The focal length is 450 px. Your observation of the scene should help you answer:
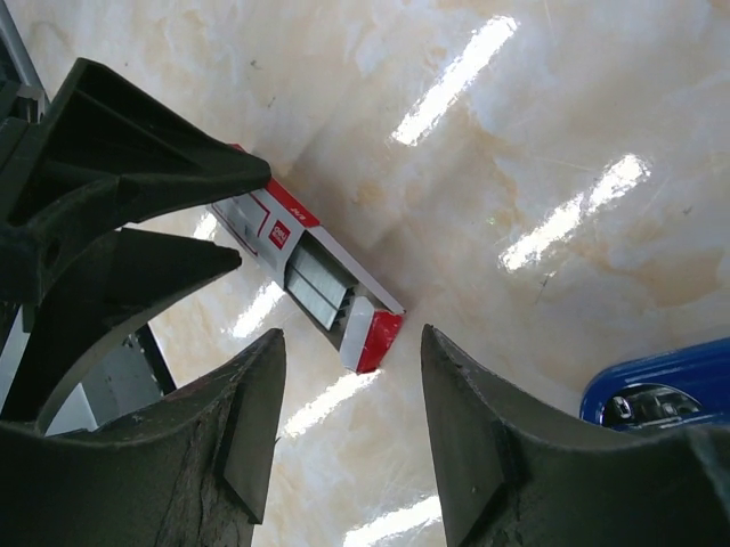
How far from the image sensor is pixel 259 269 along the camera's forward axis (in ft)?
0.772

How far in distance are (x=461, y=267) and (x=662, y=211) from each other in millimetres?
64

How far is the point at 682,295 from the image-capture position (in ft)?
0.406

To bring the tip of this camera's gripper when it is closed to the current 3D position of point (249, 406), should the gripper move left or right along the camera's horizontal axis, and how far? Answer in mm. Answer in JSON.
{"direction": "left", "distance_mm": 21}

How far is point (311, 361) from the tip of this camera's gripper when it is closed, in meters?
0.077

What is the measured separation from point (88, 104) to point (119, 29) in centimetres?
19.3

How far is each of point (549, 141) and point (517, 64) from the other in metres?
0.028

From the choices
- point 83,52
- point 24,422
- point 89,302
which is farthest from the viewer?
point 83,52

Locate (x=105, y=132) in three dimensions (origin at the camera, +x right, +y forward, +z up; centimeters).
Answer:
(-9.2, 15.6, 5.1)

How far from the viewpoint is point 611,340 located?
0.447 feet

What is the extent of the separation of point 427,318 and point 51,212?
4.95 inches

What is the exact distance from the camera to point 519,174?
0.483ft

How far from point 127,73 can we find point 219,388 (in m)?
0.289

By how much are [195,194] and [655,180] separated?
0.491 ft

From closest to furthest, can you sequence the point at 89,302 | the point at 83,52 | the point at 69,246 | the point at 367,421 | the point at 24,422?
the point at 69,246 → the point at 24,422 → the point at 89,302 → the point at 367,421 → the point at 83,52

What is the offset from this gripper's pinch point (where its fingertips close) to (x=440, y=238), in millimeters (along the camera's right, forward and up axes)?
(32, 19, 35)

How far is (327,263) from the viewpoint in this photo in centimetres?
18.6

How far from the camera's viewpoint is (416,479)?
0.189 metres

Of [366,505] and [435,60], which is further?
[366,505]

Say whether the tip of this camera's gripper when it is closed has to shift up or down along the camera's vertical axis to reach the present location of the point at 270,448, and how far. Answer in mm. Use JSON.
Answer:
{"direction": "down", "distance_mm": 27}

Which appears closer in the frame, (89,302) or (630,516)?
(630,516)

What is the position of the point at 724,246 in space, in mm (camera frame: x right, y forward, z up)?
(95, 117, 8)

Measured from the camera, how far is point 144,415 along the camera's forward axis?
7.8 cm

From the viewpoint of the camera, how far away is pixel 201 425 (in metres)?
0.072

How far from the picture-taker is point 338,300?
18.4cm

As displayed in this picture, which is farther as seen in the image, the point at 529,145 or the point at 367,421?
the point at 367,421

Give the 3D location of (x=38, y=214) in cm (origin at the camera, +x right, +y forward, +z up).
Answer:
(-7.6, 10.3, 1.5)
